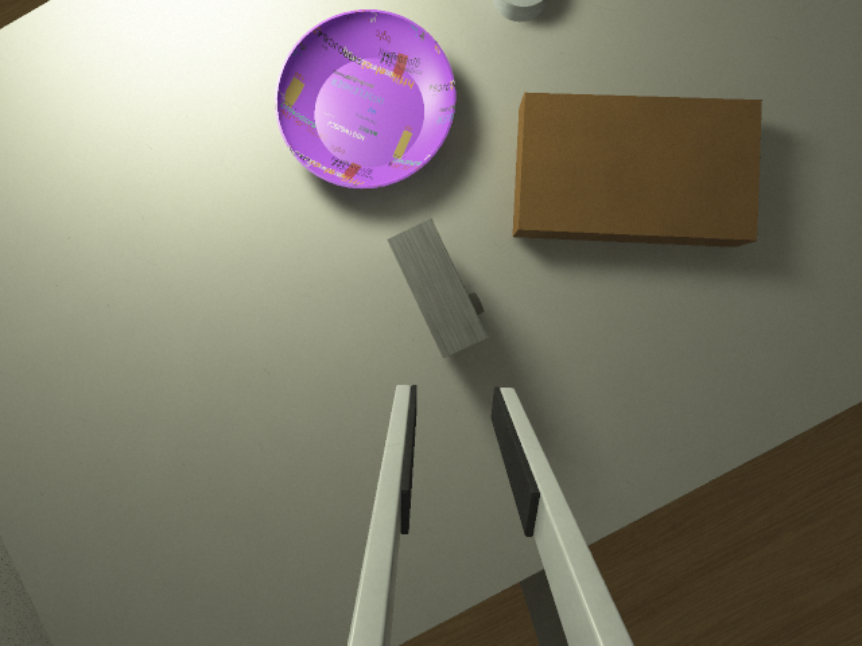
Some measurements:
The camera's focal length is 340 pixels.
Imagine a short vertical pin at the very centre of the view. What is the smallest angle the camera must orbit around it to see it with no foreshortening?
~88°
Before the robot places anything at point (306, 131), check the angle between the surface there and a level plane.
~30°
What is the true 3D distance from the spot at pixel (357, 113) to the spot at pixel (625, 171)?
~31.7 cm
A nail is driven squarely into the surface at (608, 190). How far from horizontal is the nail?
~90°
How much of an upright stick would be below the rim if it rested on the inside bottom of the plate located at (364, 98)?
~2.5 cm
